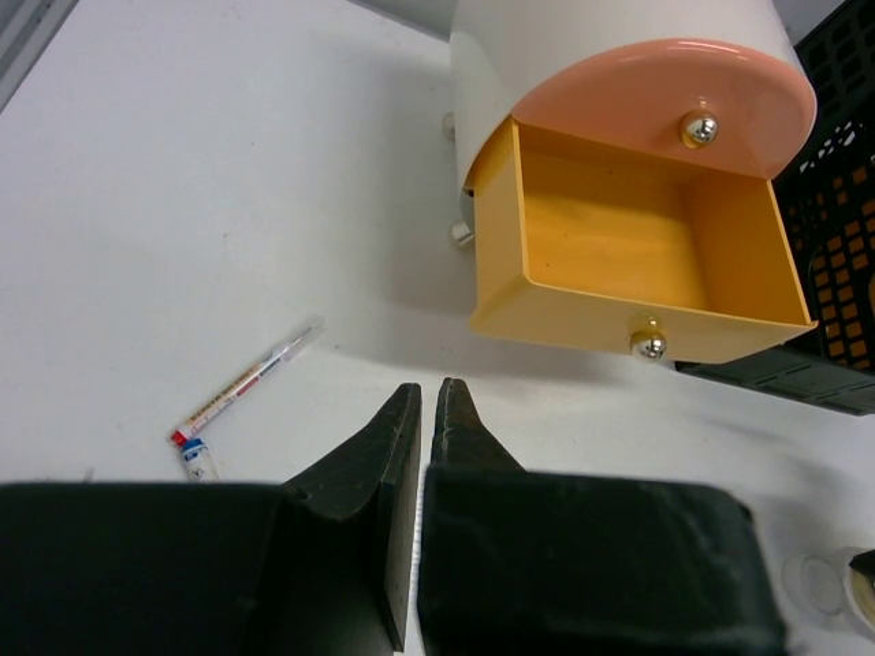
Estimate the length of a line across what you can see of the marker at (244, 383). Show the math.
Real span ≈ 13.4 cm
Endpoints: (174, 441), (323, 320)
Span in the image = √((323 − 174)² + (441 − 320)²) = 192 px
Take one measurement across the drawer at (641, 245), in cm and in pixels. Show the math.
Real span ≈ 22.4 cm
Endpoints: (475, 224), (793, 265)
Span in the image = √((793 − 475)² + (265 − 224)²) = 321 px
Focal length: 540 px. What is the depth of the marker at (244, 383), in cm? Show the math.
Distance = focal length × real span / span in the image = 540 × 13.4 / 192 = 37.7 cm
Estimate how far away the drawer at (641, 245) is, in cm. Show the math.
Distance = focal length × real span / span in the image = 540 × 22.4 / 321 = 37.7 cm
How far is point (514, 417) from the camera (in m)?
0.44
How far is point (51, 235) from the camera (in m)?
0.37
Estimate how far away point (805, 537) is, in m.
0.50
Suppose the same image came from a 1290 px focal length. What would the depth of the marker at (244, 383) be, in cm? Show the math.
Distance = focal length × real span / span in the image = 1290 × 13.4 / 192 = 90.0 cm
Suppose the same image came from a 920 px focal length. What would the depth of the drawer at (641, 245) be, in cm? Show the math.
Distance = focal length × real span / span in the image = 920 × 22.4 / 321 = 64.2 cm
